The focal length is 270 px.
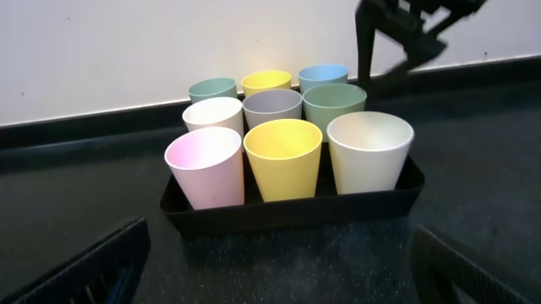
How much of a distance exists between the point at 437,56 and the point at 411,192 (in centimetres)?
12.2

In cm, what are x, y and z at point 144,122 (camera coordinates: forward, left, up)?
(49.0, 21.4, 5.4)

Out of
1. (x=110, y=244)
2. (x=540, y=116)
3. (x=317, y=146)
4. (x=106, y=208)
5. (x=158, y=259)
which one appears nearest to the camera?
(x=110, y=244)

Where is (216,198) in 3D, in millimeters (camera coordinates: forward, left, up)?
(263, 46, -43)

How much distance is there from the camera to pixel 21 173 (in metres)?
0.438

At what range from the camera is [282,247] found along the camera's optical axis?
0.262 metres

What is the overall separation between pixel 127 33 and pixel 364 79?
1.231 feet

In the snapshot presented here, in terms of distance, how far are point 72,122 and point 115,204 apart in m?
0.238

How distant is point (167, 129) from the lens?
0.498 meters

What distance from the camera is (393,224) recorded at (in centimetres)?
26.8

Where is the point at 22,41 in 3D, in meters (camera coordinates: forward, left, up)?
(0.426, 0.380, 0.174)

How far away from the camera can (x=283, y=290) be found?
0.742 ft

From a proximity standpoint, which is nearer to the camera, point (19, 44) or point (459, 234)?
point (459, 234)

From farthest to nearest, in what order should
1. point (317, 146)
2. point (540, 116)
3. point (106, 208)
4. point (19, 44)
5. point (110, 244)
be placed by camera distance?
point (19, 44) > point (540, 116) > point (106, 208) > point (317, 146) > point (110, 244)

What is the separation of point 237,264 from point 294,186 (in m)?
0.089

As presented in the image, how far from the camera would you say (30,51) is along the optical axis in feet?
1.422

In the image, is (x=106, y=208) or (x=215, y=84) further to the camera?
(x=215, y=84)

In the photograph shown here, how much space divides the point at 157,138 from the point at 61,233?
0.206 meters

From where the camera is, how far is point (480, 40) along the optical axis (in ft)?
1.482

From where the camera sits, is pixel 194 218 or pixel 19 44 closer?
pixel 194 218

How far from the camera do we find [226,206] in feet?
0.850

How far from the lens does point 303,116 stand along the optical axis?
1.139ft

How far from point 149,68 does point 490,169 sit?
50.0 centimetres
